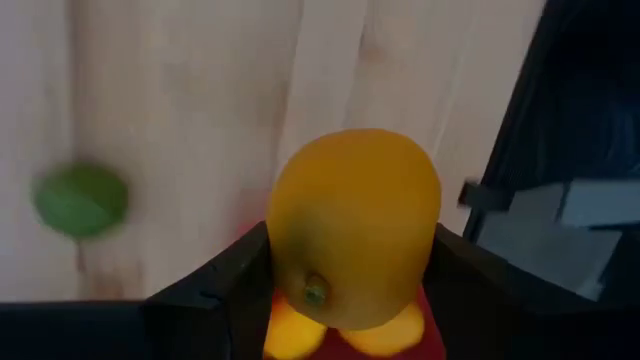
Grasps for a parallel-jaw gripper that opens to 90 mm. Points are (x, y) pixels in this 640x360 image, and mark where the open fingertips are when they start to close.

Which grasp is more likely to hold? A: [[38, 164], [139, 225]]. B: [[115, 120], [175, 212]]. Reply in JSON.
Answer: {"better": "A", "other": "misses"}

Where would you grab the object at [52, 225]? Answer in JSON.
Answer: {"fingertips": [[43, 158], [137, 228]]}

